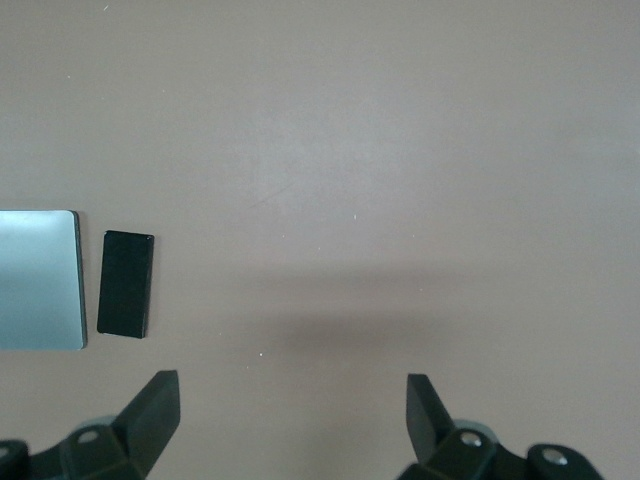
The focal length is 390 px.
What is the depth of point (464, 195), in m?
0.557
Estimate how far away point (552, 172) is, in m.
0.551
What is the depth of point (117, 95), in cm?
55.5
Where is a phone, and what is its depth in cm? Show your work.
Position in the image: (126, 283)
Edges: (121, 335), (129, 233)
Apparent span = √((129 - 121)² + (335 - 233)²) = 102 px
Real span ≈ 15.4 cm
Distance from the camera = focal length · real span / apparent span = 390 · 15.4 / 102 = 58.9 cm
